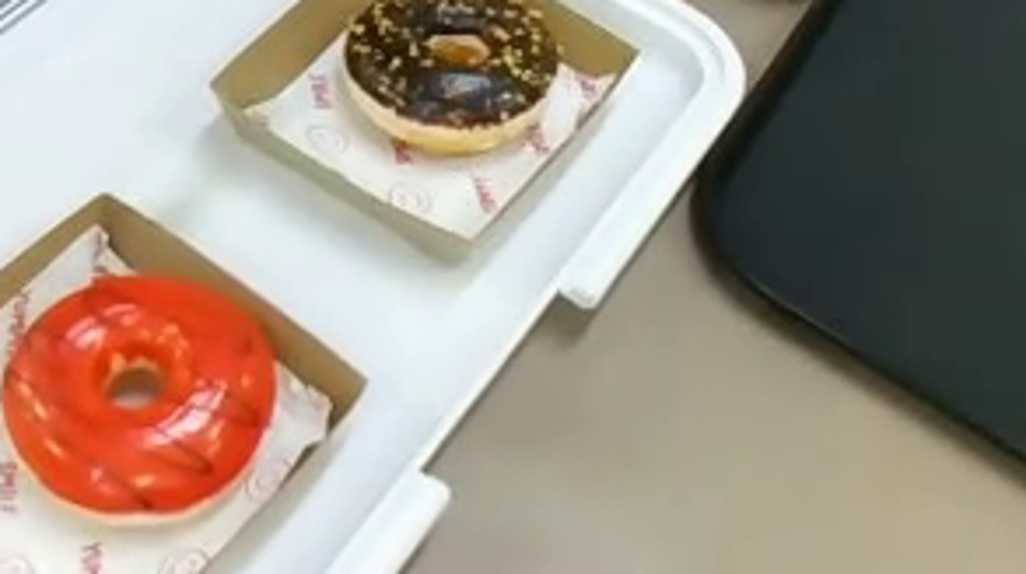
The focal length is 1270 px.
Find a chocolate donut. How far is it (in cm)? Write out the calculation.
Pixel: (446, 57)
Edge pixels: (344, 66), (555, 66)
Apparent size = 555 - 344 = 211 px
True size: about 9.0 cm
Depth = focal length * true size / apparent size = 1270 * 9.0 / 211 = 54.2 cm
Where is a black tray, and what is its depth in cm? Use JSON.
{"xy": [982, 180], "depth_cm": 58.7}
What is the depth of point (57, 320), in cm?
43.7
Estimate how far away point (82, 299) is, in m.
0.444
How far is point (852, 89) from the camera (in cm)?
60.9
